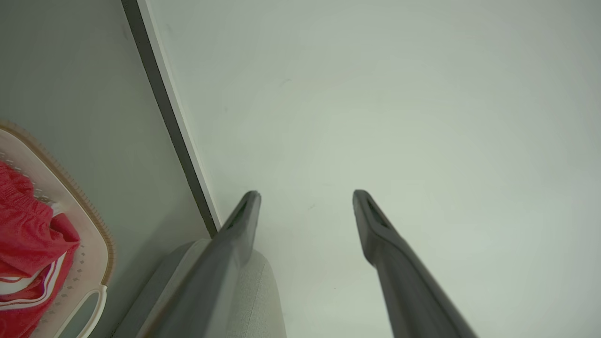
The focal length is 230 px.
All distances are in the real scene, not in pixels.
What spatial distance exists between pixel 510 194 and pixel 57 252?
107.9 cm

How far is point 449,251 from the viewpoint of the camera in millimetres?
890

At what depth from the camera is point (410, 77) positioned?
55.4 centimetres

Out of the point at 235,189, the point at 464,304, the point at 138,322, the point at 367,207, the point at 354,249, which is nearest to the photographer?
the point at 367,207

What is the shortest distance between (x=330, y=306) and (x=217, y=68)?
1240mm

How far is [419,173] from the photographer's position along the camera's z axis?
70.6cm

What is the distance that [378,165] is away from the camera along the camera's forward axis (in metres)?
0.71

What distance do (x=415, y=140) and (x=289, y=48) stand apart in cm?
41.9

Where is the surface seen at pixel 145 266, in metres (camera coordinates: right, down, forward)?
(-0.439, 0.251, 0.637)

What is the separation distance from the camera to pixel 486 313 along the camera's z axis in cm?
112.3

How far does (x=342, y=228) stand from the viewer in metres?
0.88

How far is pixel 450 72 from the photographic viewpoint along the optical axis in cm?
53.7

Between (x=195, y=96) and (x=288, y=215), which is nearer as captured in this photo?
(x=195, y=96)

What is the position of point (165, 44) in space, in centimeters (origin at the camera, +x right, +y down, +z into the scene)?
(-33.9, -33.8, 56.2)

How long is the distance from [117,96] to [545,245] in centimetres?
146.7

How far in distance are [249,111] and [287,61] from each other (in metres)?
0.17

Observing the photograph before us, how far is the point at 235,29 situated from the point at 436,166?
66.4 cm

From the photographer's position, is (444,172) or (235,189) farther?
(235,189)

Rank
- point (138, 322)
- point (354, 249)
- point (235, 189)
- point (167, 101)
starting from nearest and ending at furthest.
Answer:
point (138, 322), point (167, 101), point (235, 189), point (354, 249)

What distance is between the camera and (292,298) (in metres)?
1.24

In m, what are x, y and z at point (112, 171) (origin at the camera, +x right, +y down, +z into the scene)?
(-0.440, -0.017, 0.524)

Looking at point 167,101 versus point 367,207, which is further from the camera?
point 167,101

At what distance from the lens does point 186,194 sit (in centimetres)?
81.2
